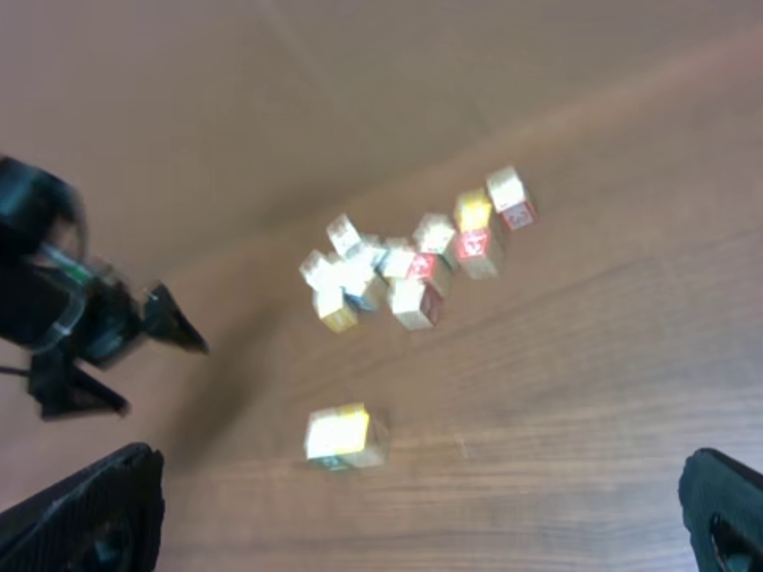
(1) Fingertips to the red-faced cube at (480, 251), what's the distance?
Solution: About 14.4 inches.
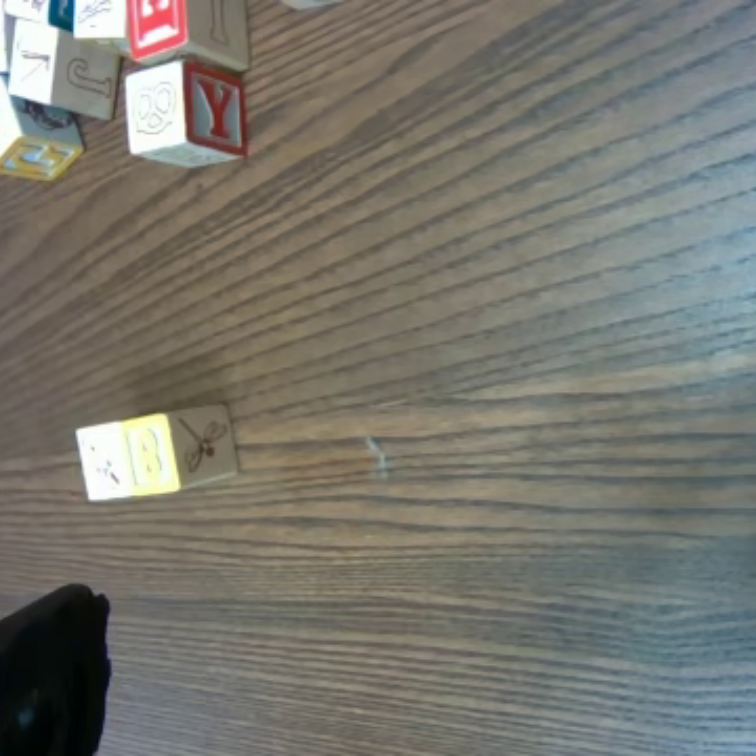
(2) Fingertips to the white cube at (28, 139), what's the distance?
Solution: About 11.9 inches.
